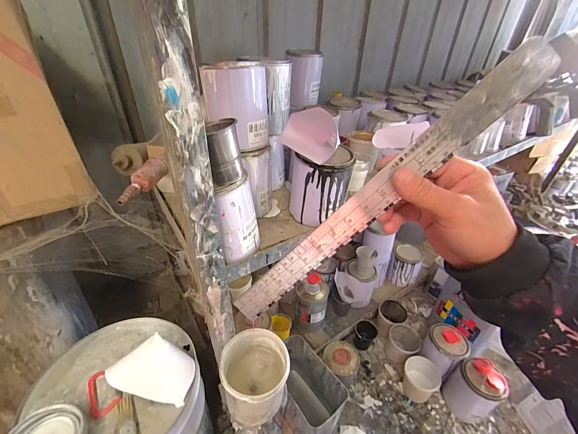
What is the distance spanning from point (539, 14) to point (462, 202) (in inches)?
71.88

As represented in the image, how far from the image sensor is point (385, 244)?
924 mm

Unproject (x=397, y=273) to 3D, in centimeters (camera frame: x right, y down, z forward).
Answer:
(39.7, 20.7, 101.2)

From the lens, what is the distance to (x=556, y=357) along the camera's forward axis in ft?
0.73

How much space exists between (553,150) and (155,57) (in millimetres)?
1890

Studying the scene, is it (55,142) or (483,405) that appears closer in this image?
(55,142)

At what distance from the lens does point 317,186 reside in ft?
1.55

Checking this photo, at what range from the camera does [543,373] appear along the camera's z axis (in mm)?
234

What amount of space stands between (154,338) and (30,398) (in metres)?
0.23

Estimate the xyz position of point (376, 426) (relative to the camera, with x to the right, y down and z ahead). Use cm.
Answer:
(22.8, 54.2, 71.8)

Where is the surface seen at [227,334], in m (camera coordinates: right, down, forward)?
(-0.112, 0.213, 0.503)

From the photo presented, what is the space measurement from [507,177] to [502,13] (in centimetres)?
88.5

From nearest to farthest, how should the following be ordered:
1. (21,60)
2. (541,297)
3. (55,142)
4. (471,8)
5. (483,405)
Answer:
(541,297), (21,60), (55,142), (483,405), (471,8)

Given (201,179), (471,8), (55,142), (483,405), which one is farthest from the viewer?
(471,8)

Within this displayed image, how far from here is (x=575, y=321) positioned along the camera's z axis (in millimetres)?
208

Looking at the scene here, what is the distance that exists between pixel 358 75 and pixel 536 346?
3.708ft

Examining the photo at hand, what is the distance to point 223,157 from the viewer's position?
14.50 inches

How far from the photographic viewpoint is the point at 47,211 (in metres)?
0.43

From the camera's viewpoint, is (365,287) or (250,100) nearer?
(250,100)

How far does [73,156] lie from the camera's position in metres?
0.43

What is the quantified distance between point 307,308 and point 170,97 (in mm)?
690

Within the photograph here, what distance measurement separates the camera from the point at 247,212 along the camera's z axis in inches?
16.59
